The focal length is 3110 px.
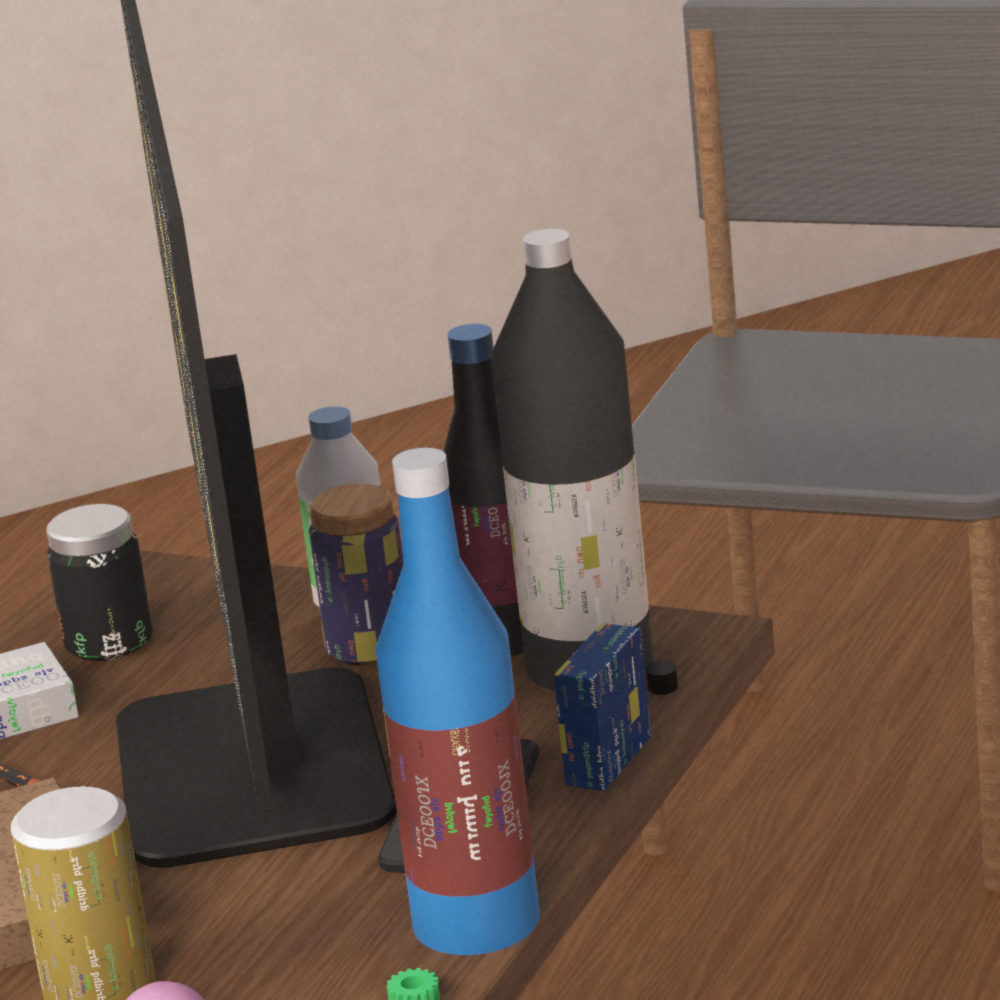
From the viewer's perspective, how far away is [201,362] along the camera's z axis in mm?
1623

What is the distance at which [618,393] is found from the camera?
79.70 inches

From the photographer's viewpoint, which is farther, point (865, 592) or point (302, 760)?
point (865, 592)

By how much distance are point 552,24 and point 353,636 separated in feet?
8.29

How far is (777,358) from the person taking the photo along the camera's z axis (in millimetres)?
3472

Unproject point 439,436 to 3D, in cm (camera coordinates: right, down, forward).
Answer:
(-8.9, -9.3, 454.4)

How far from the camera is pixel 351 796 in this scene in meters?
1.98

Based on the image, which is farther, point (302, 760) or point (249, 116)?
point (249, 116)

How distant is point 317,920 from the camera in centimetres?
186.5

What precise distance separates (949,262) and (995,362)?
160.6 centimetres

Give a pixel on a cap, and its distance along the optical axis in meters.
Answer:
[662, 677], 2.074 meters

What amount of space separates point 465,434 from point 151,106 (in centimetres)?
40.9

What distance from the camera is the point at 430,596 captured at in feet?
5.70

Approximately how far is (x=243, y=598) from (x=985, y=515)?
4.281 feet

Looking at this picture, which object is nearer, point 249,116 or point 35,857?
point 35,857

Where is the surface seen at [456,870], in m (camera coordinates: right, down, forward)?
(-0.025, 0.213, 1.790)

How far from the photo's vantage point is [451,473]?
2107 mm

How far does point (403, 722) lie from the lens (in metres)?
1.76
